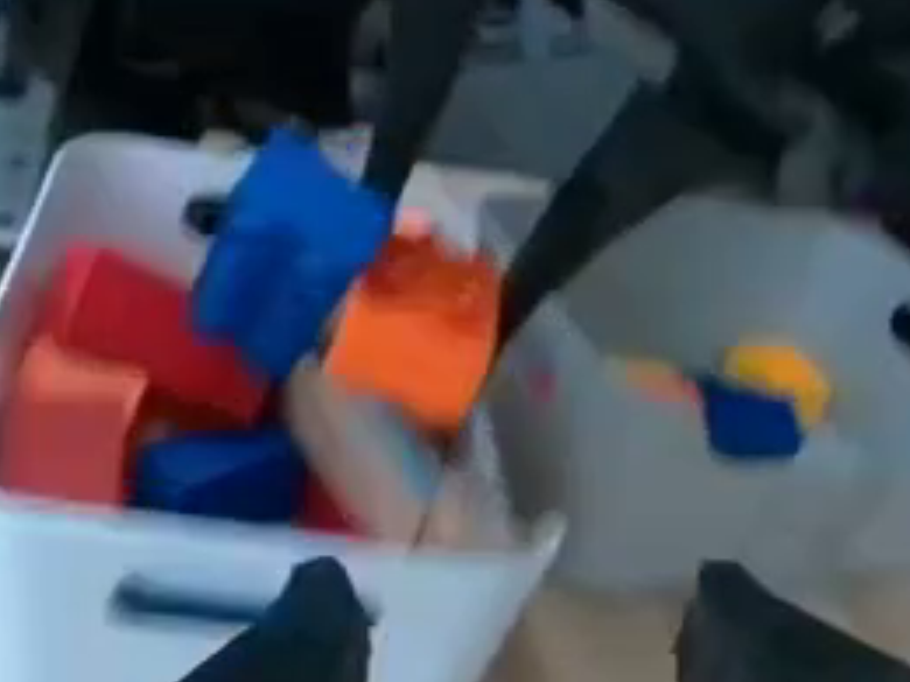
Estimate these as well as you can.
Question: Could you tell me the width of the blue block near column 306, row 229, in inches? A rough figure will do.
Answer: 1 inch

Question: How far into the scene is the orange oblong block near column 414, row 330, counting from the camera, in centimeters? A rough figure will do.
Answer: 24 centimeters

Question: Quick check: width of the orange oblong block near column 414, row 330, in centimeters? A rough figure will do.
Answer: 3 centimeters

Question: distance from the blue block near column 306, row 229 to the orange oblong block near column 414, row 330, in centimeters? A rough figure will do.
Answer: 3 centimeters

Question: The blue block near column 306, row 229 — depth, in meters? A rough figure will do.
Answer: 0.24 meters

